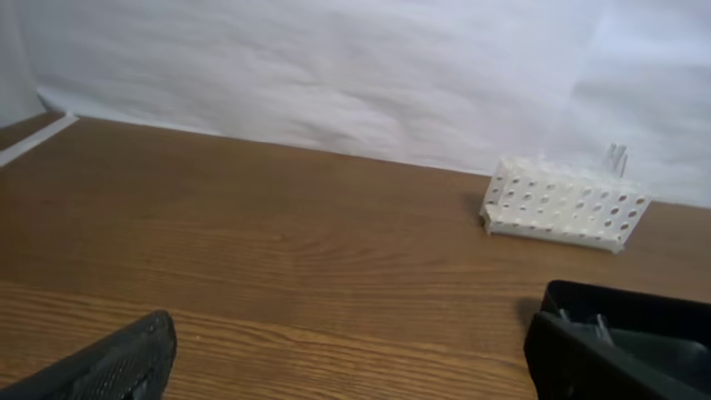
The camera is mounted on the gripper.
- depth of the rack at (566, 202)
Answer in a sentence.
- Seen from the camera, the rack at (566, 202) lies at a depth of 17.7 in.
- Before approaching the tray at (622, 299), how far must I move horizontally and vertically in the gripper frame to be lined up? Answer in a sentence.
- Aligning the claw with the tray at (622, 299) in the gripper's own frame takes 9.6 in right and 6.2 in down.
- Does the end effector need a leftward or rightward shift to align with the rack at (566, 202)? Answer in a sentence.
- In this image, the rack at (566, 202) sits on the gripper's right.
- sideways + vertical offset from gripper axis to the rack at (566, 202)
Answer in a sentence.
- Aligning the claw with the rack at (566, 202) in the gripper's own frame takes 9.9 in right and 5.1 in down.
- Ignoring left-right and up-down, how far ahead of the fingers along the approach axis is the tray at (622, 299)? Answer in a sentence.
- For the fingertips to be even with the tray at (622, 299), the arm must advance 8.0 in.
